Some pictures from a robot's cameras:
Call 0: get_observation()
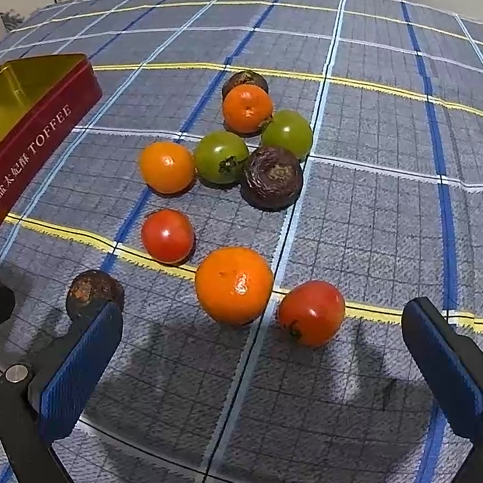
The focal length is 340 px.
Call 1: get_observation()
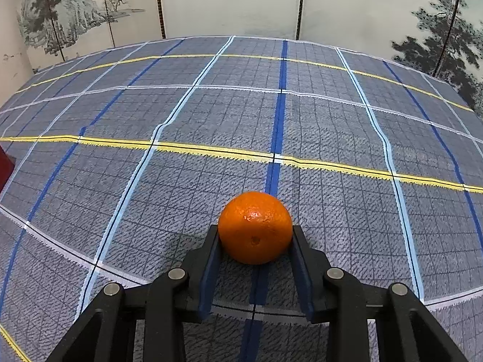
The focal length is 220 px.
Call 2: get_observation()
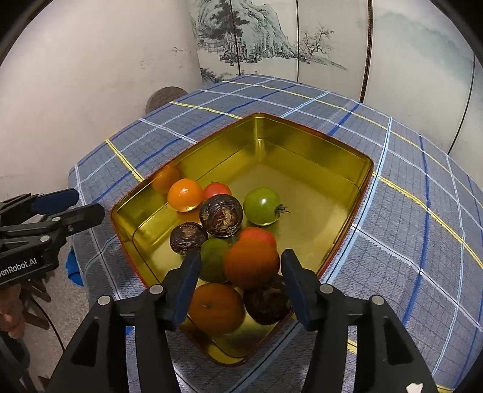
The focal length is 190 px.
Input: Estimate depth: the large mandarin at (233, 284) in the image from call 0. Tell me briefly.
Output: Looks like 153 millimeters.
